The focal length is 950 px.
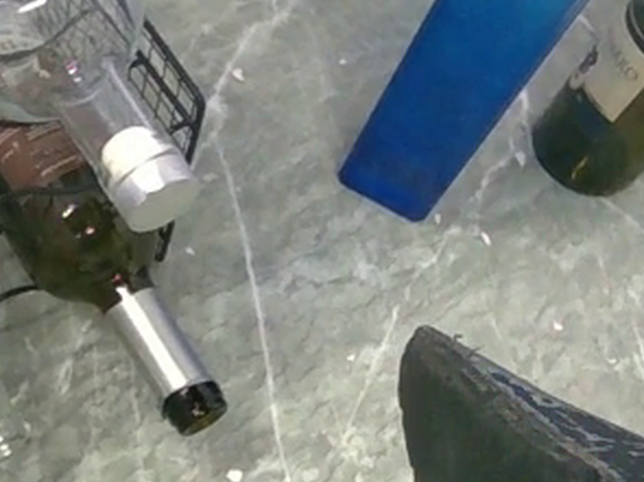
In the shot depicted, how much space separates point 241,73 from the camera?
62.0cm

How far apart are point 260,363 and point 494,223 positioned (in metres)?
0.189

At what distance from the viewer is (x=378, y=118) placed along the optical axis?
0.542 m

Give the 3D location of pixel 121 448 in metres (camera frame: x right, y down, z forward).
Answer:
(-0.102, 0.105, 0.468)

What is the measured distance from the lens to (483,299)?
58.5 centimetres

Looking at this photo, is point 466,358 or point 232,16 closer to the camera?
point 466,358

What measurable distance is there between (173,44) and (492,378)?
1.728 ft

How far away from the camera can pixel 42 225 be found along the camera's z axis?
44.6 cm

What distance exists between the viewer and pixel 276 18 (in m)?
0.654

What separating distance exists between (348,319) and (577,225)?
0.590 feet

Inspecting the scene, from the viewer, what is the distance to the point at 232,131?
592 millimetres

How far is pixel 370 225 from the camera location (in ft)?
1.925

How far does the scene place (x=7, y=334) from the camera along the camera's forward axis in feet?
1.570

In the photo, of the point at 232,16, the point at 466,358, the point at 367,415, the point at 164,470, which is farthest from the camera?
the point at 232,16

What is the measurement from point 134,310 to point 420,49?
0.196m

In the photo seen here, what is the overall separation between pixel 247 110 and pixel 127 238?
6.96 inches

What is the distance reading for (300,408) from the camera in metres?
0.511

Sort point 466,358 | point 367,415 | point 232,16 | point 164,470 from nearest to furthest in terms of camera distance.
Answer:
point 466,358 → point 164,470 → point 367,415 → point 232,16

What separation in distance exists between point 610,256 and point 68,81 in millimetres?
390

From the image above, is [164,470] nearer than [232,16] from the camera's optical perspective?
Yes

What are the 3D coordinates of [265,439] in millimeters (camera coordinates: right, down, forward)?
(-31, 104, 496)

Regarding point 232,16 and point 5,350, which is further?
point 232,16

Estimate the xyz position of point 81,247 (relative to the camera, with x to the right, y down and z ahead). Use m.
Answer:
(-0.117, 0.003, 0.447)
